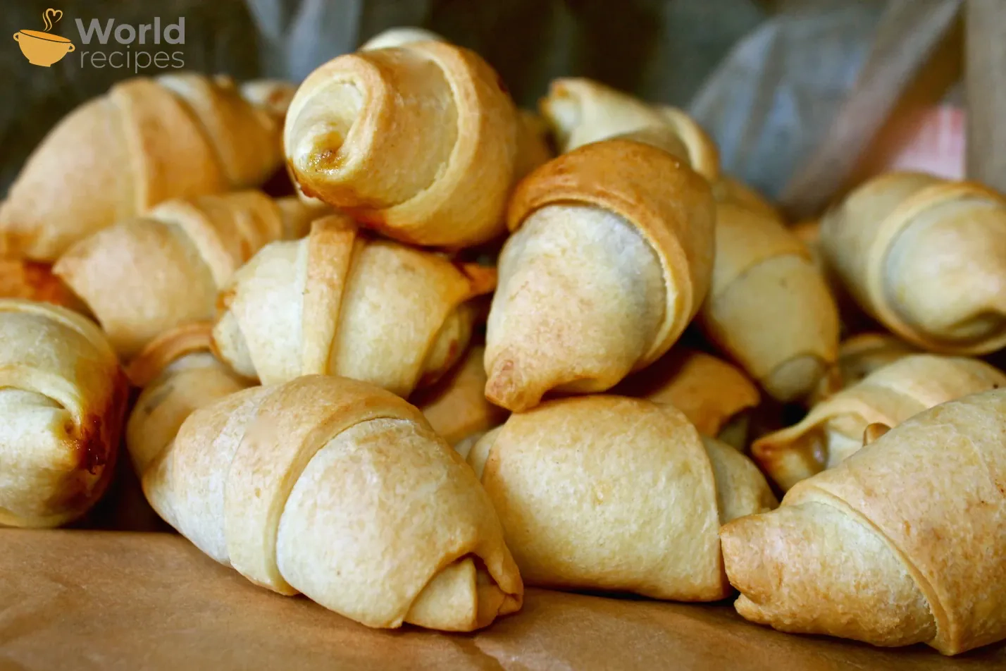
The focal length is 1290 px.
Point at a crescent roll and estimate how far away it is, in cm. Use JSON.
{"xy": [337, 505], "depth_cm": 27.6}
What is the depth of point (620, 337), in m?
0.306
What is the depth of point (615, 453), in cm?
29.9
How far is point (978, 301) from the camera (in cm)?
33.6
